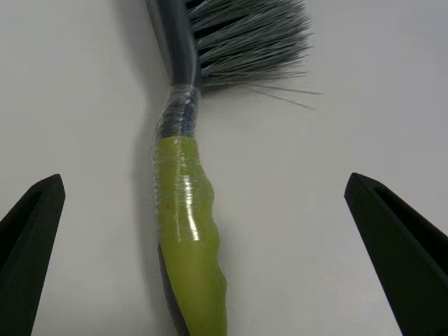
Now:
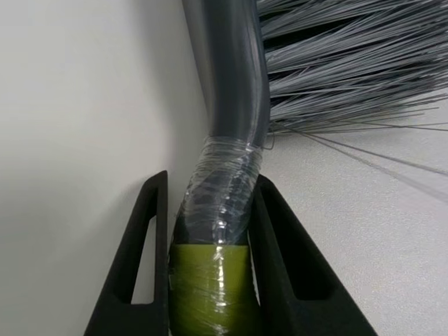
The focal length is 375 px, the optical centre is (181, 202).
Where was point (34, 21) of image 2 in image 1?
[60, 53]
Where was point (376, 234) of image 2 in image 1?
[267, 160]
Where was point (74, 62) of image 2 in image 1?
[86, 75]
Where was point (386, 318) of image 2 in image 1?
[275, 204]
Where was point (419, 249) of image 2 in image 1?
[291, 166]
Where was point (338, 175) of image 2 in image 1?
[244, 130]
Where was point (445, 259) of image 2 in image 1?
[305, 170]
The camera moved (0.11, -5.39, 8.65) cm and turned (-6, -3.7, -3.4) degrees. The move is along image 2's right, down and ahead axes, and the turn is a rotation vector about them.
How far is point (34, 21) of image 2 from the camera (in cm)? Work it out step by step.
In image 1: (60, 53)
Lens distortion: small
Without the rotation = (60, 53) rotated by (6, 3.7, 3.4) degrees = (91, 2)
Disparity in x = 91 - 34 = 57 px
Pixels from centre = 91 - 181 = -90 px
Depth = (focal length · move right - pixels from centre · move ahead) / disparity = (375 · 0.11 - (-90) · 8.65) / 57 = (41.25 - (-778.5)) / 57 = 819.75 / 57 = 14.4 cm
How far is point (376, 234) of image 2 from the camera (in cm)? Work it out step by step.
In image 1: (267, 160)
Lens distortion: small
Without the rotation = (267, 160) rotated by (6, 3.7, 3.4) degrees = (298, 125)
Disparity in y = 125 - 234 = -109 px
Pixels from centre = 125 - 202 = -77 px
Depth = (focal length · move down - pixels from centre · move ahead) / disparity = (375 · (-5.39) - (-77) · 8.65) / (-109) = (-2021.25 - (-666.05)) / (-109) = -1355.2 / (-109) = 12.4 cm
